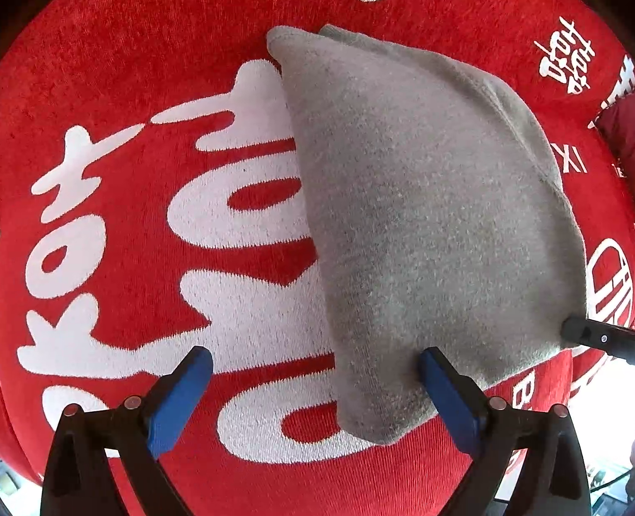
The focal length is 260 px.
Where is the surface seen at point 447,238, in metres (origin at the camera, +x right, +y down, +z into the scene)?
(0.073, -0.012, 0.130)

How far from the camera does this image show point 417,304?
4.83 inches

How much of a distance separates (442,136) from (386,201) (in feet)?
0.247

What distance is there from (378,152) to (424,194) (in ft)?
0.117

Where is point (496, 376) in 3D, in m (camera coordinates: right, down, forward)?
(0.113, 0.072, 0.118)

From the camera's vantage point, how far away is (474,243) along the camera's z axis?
13.2 cm

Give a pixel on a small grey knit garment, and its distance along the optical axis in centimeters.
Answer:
(429, 224), 13.0 centimeters

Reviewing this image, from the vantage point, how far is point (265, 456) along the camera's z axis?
137 mm

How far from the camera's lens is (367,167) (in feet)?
0.447

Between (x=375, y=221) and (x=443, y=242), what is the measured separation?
41mm

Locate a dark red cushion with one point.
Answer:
(628, 130)

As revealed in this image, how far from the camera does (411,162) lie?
13.7 cm

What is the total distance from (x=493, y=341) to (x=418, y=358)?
0.055m

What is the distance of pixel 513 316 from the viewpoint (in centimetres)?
12.5

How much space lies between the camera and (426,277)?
125 mm

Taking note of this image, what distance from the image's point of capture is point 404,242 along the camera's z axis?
127 millimetres
